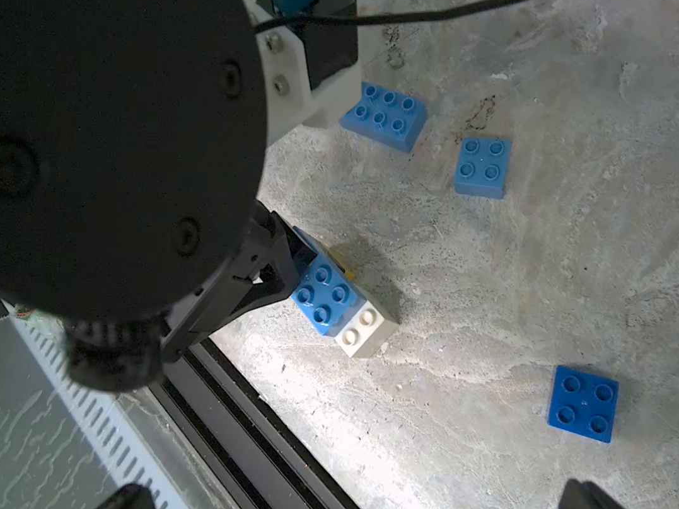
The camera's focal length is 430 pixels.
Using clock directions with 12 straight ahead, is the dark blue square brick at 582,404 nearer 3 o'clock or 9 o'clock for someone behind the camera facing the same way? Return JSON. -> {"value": "3 o'clock"}
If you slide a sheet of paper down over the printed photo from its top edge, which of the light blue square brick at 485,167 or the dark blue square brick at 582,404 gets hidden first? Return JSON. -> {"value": "the light blue square brick"}
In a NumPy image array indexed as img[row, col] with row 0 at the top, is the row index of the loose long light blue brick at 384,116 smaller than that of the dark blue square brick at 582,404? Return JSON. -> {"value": "yes"}
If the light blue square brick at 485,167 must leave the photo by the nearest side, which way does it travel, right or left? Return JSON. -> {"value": "right"}
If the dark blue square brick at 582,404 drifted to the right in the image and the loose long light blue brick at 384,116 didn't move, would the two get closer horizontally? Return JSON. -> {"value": "no"}
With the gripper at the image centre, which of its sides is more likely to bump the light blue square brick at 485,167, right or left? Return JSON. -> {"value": "right"}
